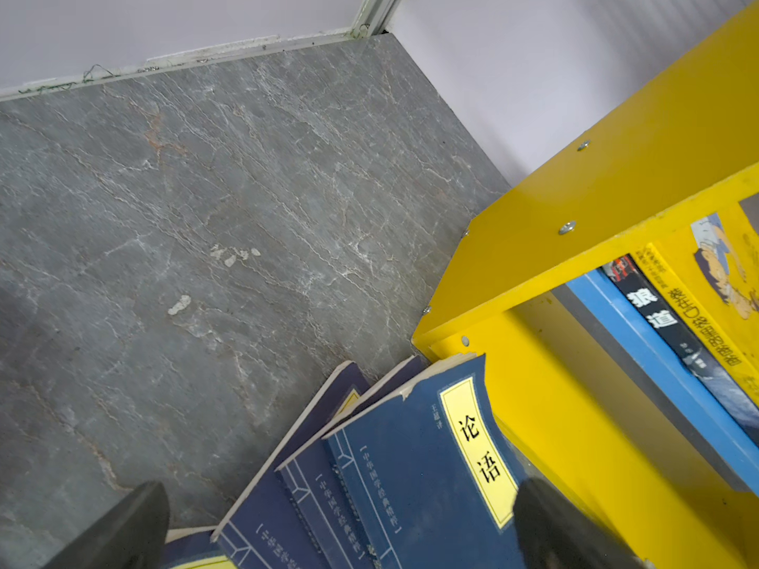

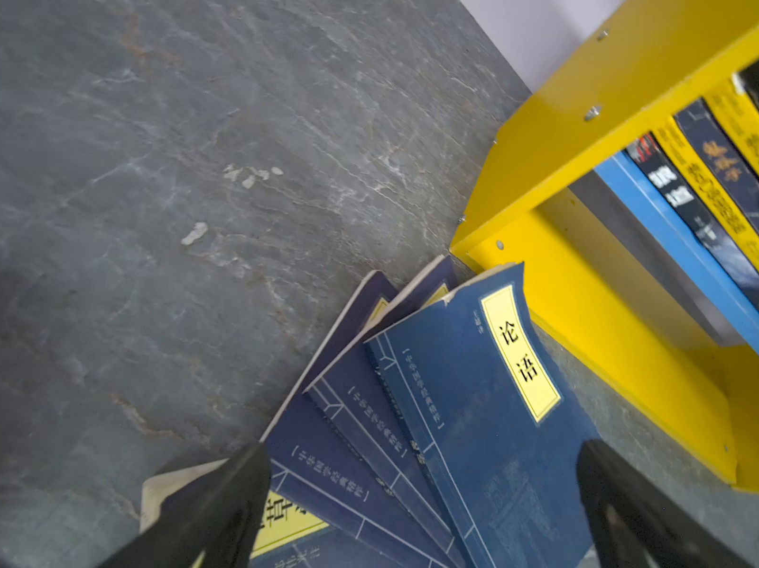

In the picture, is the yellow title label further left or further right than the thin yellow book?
left

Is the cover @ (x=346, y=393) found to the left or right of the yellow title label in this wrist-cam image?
left

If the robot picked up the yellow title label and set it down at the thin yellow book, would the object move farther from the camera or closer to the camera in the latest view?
closer

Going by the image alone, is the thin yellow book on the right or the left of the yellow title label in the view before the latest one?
right

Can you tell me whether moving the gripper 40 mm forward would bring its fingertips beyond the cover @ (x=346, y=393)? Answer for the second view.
No.

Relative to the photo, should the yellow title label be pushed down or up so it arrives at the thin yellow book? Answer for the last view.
up

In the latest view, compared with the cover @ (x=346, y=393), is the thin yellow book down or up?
up

